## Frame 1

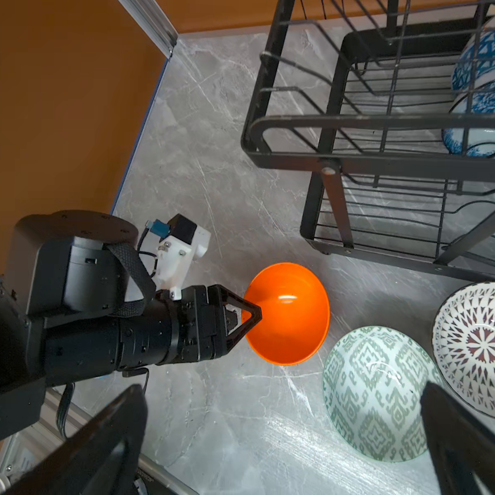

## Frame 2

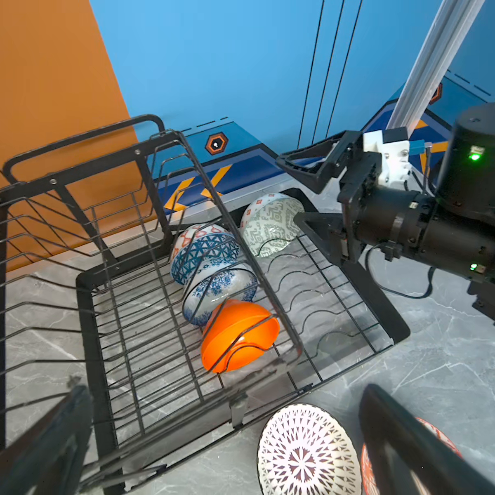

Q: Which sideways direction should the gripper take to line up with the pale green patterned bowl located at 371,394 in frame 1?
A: right
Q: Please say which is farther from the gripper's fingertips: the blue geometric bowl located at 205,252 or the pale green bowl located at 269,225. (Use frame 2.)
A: pale green bowl
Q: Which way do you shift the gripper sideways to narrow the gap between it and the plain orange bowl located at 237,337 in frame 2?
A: right
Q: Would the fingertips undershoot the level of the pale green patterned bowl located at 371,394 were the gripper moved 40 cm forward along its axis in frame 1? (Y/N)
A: N
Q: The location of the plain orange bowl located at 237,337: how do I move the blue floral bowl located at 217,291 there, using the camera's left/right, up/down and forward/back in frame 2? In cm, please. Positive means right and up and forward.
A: (+2.8, -5.0, -3.1)
